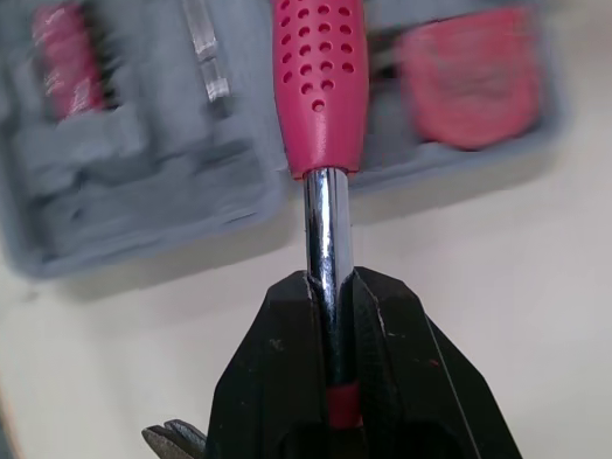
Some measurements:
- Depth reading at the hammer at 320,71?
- 10 cm
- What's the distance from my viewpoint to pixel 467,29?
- 20 cm
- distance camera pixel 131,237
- 19 cm
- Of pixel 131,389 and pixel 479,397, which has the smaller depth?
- Pixel 479,397
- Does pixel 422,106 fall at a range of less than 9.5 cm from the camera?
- No
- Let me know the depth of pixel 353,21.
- 11 cm
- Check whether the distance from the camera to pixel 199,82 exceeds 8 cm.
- Yes
